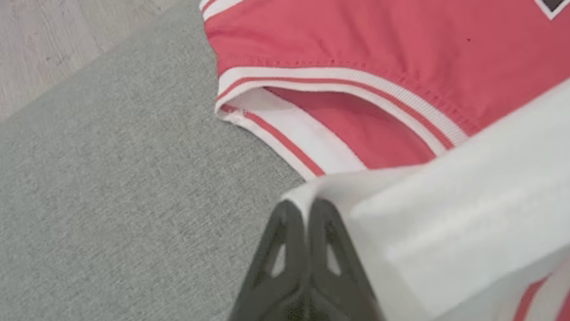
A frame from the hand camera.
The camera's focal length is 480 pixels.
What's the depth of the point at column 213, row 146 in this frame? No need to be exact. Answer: 218 millimeters, roughly.
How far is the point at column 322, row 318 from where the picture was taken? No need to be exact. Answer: Around 76 millimeters.
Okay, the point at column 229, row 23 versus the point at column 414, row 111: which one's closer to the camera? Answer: Looks like the point at column 414, row 111.
